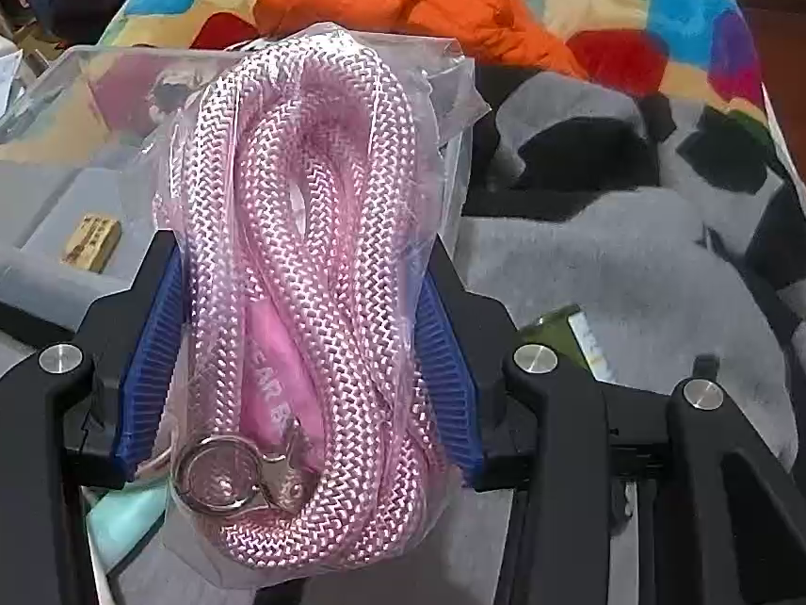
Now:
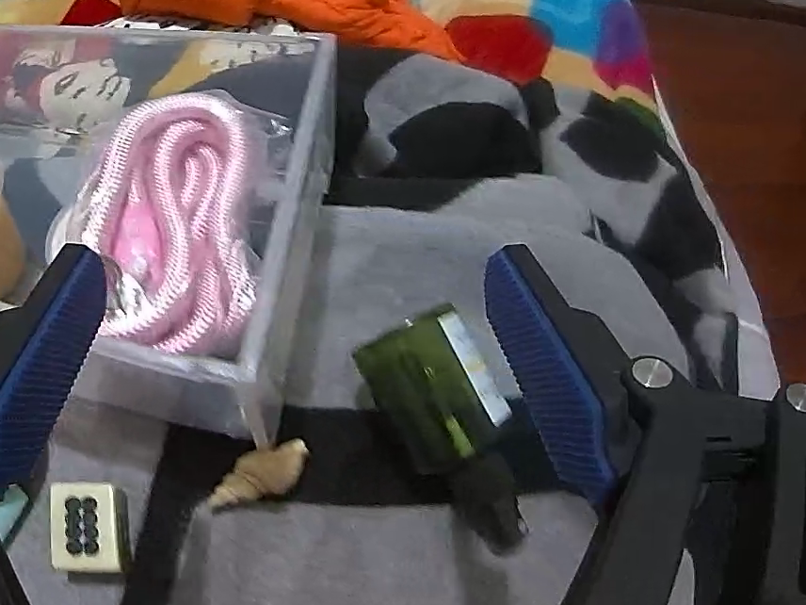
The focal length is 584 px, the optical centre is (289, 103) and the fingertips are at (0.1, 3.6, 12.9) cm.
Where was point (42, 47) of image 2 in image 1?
[183, 67]
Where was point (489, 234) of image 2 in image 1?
[609, 243]
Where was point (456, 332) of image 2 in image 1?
[582, 330]
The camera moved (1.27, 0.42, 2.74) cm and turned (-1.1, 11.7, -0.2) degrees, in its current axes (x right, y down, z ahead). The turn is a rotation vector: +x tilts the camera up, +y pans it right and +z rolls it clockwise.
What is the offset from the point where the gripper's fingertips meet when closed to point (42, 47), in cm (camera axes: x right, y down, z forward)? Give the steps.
Same point in image 1: (183, 67)
Lens distortion: too large to triangulate
Depth ≈ 29.0 cm
Right of the camera ≈ -13.1 cm
Down from the camera ≈ -3.0 cm
Offset = (right, down, depth) - fingertips = (-13.1, -3.0, 29.0) - (0.1, 3.6, 12.9) = (-13.2, -6.6, 16.1) cm
Between the fingers? no
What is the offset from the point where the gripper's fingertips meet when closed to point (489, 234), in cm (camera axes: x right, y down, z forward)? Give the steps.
Same point in image 1: (609, 243)
Lens distortion: too large to triangulate
Depth ≈ 24.1 cm
Right of the camera ≈ 8.8 cm
Down from the camera ≈ 5.7 cm
Offset = (right, down, depth) - fingertips = (8.8, 5.7, 24.1) - (0.1, 3.6, 12.9) = (8.7, 2.1, 11.2) cm
Between the fingers? no
